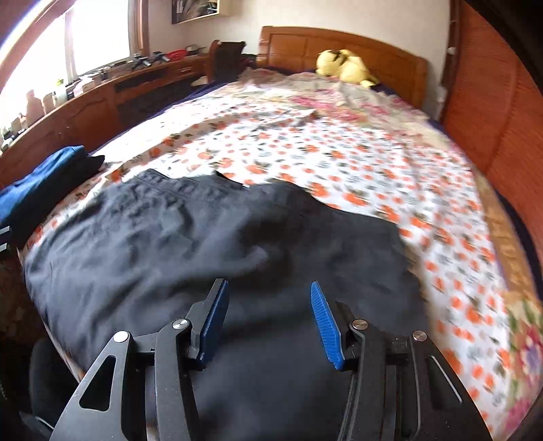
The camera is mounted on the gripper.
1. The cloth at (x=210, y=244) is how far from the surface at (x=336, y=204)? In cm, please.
roughly 23.6 cm
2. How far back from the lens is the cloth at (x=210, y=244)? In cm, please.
roughly 25.1 cm
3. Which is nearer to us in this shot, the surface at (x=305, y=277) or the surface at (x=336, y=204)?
the surface at (x=305, y=277)
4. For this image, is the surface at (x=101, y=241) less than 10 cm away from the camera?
nope
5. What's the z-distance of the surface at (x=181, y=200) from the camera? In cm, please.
roughly 32.2 cm
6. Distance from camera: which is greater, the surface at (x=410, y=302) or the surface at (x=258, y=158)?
the surface at (x=258, y=158)
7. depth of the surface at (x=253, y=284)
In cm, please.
roughly 22.4 cm
